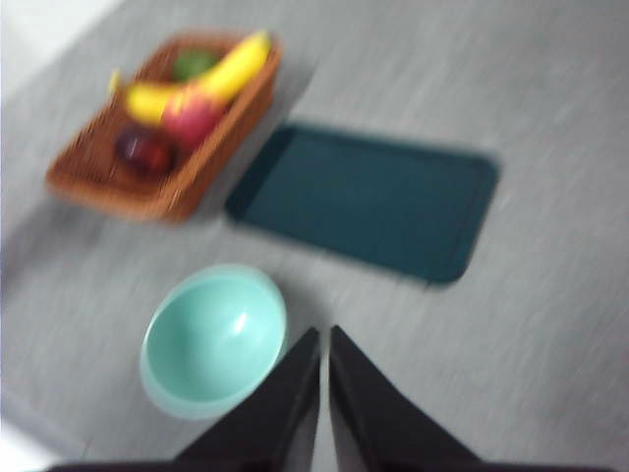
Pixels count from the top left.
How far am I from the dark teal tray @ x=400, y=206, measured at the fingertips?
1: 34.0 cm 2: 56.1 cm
1
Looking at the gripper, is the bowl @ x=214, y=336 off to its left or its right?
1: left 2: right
1
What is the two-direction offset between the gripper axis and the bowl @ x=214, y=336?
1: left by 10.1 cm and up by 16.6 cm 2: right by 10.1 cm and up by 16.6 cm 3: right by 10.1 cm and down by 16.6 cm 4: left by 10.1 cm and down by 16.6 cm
4
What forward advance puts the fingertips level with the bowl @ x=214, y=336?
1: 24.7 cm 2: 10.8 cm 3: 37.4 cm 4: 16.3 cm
1
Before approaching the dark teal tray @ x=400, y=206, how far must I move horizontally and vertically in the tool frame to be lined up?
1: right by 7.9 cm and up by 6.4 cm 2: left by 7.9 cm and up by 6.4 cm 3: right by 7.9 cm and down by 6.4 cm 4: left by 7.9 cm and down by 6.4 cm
3
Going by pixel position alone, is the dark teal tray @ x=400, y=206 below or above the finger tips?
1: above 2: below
1
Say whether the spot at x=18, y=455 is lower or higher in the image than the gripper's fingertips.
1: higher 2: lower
2
